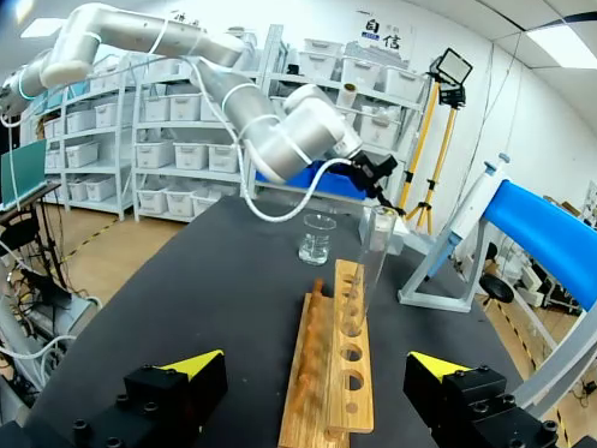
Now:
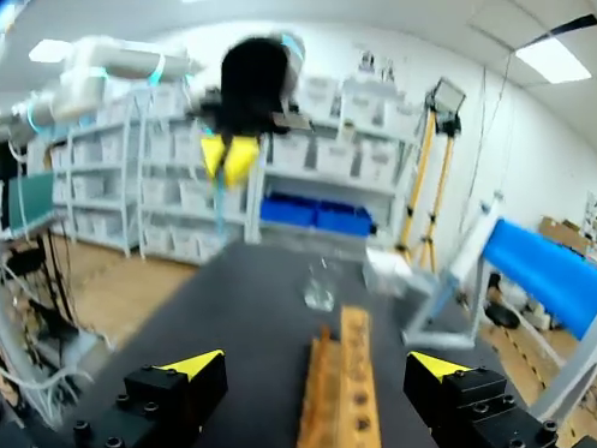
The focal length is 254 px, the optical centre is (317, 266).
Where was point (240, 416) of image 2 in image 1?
[227, 372]
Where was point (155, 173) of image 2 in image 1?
[150, 137]
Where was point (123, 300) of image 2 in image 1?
[117, 264]
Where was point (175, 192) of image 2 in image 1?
[170, 155]
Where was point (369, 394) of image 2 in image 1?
[362, 350]
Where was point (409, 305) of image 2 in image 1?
[405, 265]
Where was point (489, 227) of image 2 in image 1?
[493, 188]
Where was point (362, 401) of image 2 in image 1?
[354, 358]
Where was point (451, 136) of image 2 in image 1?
[454, 107]
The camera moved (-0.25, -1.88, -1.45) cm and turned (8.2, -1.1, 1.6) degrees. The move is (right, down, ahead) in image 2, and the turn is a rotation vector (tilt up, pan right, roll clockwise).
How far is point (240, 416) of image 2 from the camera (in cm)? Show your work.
Match in image 1: (227, 372)
Lens distortion: too large to triangulate
Estimated depth ≈ 26.1 cm
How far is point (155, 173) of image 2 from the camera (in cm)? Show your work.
Match in image 1: (150, 137)
Lens distortion: too large to triangulate
Estimated depth ≈ 223.9 cm
